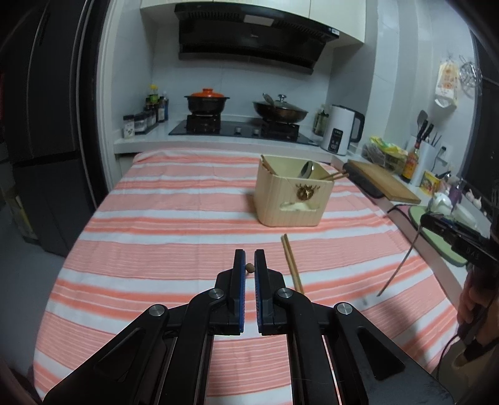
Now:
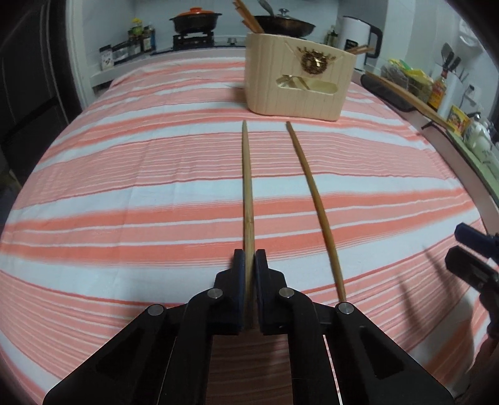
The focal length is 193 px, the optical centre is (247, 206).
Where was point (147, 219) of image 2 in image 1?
hidden
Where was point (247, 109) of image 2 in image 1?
[258, 221]
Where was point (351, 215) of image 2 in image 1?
[319, 294]
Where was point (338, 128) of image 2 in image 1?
[318, 232]
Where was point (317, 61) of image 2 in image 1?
[307, 192]
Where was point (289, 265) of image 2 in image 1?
hidden
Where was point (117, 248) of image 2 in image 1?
hidden
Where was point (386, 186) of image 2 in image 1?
[345, 273]
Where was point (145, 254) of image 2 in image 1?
hidden
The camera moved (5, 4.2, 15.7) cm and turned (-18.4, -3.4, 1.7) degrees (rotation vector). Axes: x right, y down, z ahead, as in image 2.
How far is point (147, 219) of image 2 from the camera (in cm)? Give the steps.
Match in image 1: hidden, so can't triangulate
Depth ≈ 14.1 cm
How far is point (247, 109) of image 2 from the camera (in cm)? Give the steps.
Match in image 1: (258, 221)
Lens distortion: too large to triangulate
Depth ≈ 26.9 cm
